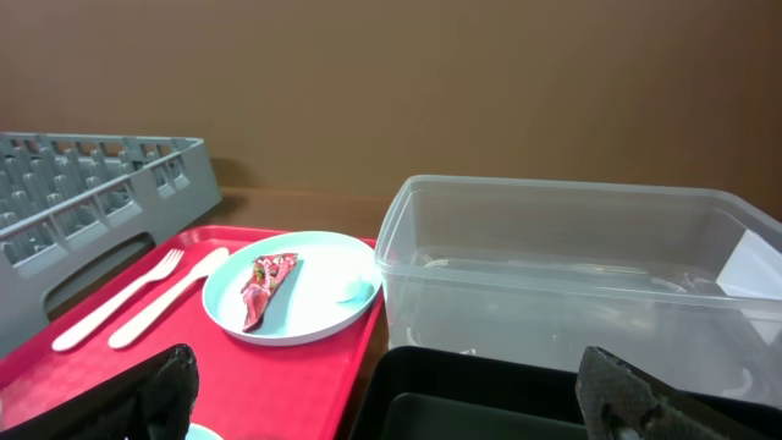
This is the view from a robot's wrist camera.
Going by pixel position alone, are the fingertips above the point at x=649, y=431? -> yes
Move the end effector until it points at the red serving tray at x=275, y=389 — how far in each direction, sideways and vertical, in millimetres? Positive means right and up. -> [-90, -182]
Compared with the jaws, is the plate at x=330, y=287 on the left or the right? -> left
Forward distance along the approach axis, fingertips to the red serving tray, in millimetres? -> 156
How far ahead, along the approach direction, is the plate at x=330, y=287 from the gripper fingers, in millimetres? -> 276
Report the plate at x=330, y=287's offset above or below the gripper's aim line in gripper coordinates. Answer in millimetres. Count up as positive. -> -167
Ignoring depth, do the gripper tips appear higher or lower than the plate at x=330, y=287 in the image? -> lower
